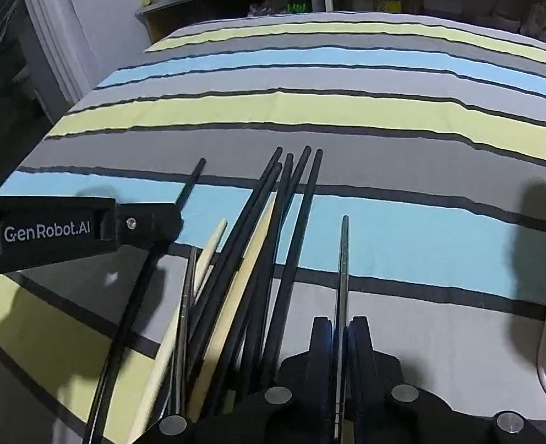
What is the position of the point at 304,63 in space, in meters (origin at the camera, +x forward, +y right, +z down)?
(0.291, 0.024, -0.147)

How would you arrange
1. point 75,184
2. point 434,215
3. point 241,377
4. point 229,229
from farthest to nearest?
point 75,184 > point 229,229 > point 434,215 > point 241,377

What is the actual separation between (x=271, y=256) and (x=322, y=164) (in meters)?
0.065

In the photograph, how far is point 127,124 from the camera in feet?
0.943

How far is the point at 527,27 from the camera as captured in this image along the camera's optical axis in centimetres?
89.3

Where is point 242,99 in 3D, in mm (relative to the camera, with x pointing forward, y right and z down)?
(262, -27, -98)

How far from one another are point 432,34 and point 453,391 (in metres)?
0.363

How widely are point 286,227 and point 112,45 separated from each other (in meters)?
1.296

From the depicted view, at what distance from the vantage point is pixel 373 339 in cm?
11.9

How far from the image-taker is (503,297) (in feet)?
0.375

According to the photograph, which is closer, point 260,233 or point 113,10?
point 260,233

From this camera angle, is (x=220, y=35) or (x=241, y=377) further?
(x=220, y=35)

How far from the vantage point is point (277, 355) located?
0.123 metres

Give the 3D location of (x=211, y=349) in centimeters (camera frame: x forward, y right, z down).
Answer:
(13.1, -2.7, 5.1)

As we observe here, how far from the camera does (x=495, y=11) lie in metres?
0.959

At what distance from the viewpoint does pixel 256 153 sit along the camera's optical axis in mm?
209

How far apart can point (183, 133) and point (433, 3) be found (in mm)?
1304

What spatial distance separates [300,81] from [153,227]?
0.176 m

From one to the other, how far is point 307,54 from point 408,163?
0.190 metres

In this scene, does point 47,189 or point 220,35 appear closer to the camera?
point 47,189

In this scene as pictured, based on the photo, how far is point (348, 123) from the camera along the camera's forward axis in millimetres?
211

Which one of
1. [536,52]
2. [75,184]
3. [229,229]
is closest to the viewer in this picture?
[229,229]

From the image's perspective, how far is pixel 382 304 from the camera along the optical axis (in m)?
0.127
